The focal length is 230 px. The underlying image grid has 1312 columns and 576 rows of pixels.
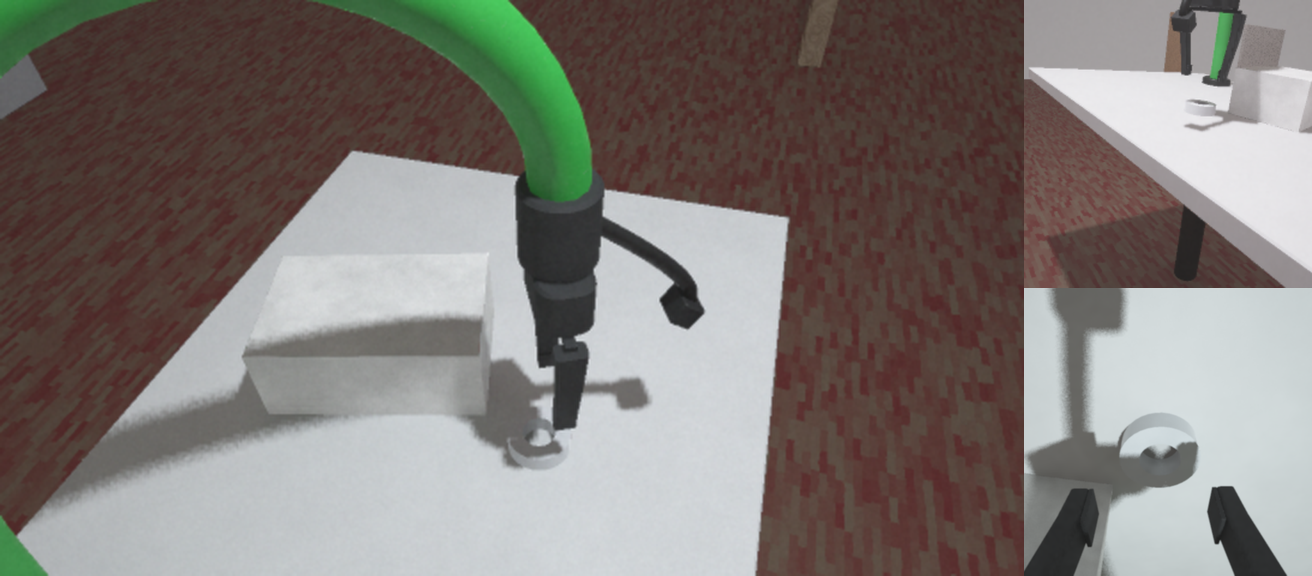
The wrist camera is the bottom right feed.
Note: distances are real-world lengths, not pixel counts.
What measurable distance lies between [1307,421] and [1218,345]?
9.8 centimetres

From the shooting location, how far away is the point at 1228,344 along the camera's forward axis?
14.6 cm

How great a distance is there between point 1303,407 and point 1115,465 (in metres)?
0.157

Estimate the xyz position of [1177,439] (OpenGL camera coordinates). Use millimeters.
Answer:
(6, -5, -163)

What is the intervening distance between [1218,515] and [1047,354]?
13.7 cm

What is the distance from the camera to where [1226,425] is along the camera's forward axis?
182mm

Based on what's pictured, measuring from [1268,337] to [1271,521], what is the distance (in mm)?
204

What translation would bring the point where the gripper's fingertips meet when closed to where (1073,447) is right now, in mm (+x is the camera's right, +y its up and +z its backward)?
(-70, 23, -64)

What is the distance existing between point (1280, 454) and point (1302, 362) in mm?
82

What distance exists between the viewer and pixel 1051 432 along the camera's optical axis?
176 millimetres

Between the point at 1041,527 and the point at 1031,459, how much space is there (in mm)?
59

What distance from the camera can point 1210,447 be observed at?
0.194 m

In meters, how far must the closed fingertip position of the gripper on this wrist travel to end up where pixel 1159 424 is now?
0.056

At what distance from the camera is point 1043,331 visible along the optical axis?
13.4 centimetres

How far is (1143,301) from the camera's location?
129mm

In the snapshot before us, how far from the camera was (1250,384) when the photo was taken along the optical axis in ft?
0.533

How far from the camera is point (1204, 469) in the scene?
0.209 m

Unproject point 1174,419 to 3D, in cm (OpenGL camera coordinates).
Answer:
(0.5, 0.9, -16.8)

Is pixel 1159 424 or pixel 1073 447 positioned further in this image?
pixel 1073 447

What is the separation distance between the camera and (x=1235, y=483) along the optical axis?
222 millimetres

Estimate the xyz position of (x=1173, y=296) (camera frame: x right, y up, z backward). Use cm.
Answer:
(0.3, 7.6, -12.9)
